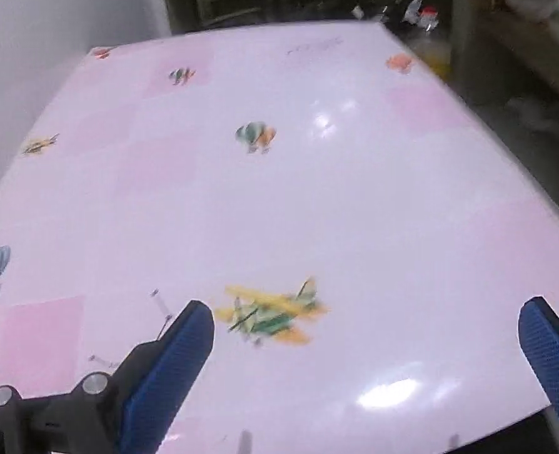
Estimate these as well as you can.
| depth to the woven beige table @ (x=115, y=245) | woven beige table not found |
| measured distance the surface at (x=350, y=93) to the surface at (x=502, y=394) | 33.5 centimeters |
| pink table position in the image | (x=253, y=201) |
